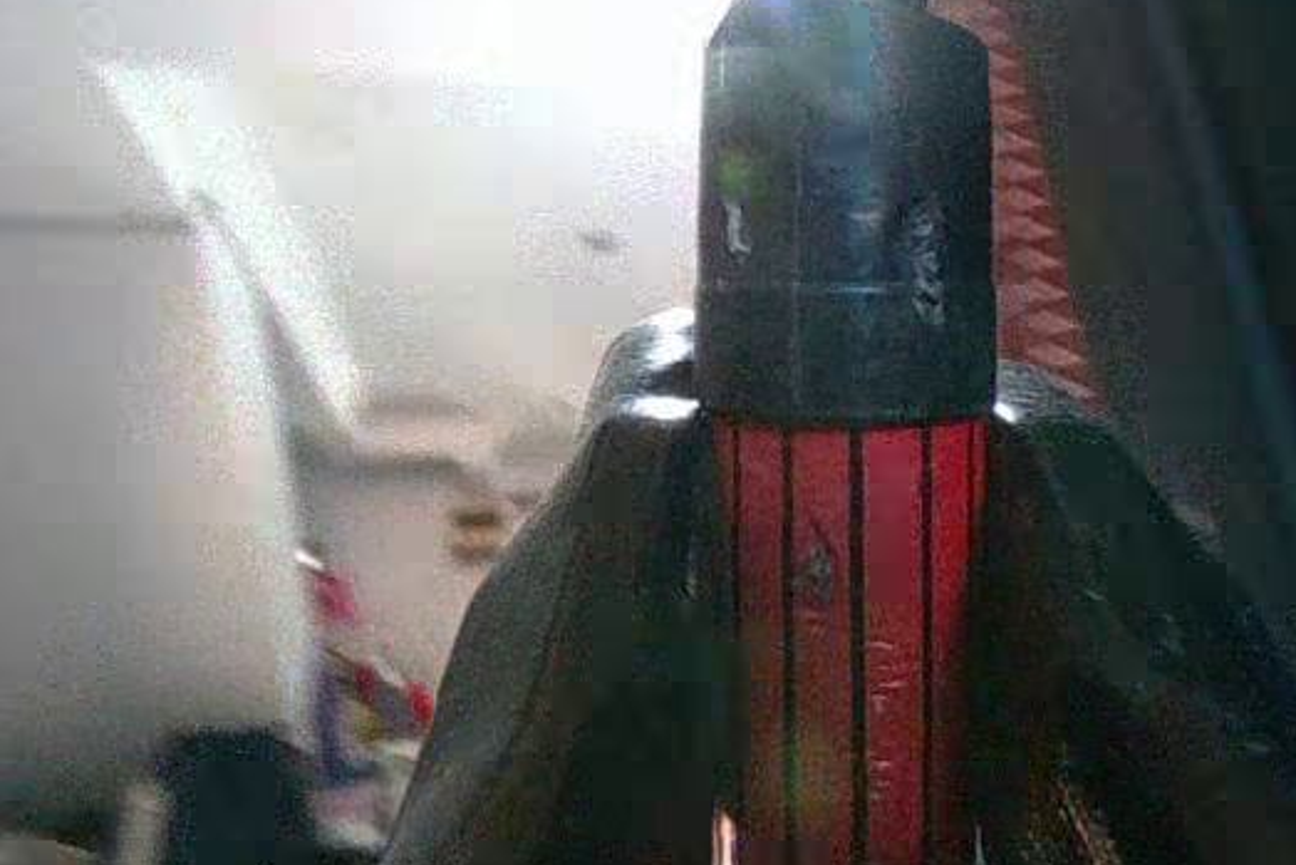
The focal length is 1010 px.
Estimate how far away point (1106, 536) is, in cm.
6.5
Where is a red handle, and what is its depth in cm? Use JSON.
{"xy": [846, 819], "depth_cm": 7.2}
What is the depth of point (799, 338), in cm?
7.0
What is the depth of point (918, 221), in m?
0.071
